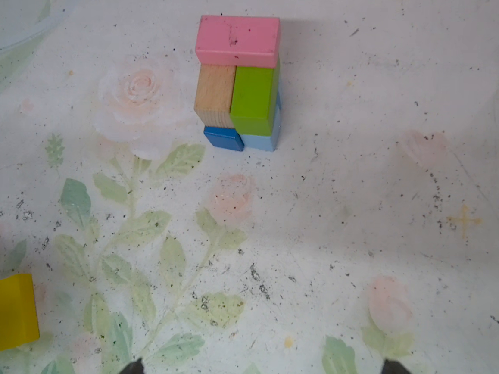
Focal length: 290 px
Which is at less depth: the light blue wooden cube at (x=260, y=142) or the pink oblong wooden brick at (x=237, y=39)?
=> The pink oblong wooden brick
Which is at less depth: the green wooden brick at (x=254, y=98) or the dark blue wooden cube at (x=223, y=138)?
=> The green wooden brick
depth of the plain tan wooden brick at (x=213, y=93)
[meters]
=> 0.221 m
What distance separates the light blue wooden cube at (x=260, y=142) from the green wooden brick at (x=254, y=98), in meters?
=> 0.047 m
